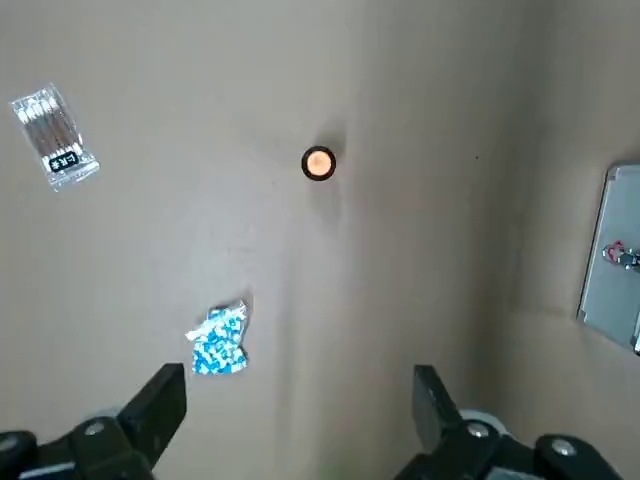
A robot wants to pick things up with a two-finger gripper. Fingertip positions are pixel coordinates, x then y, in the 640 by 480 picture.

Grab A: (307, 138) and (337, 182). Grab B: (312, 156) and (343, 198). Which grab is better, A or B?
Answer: A

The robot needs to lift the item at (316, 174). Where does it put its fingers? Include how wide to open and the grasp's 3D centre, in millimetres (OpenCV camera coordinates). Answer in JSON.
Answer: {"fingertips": [[302, 144], [333, 183]], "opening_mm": 65, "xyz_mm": [-4, -106, 508]}

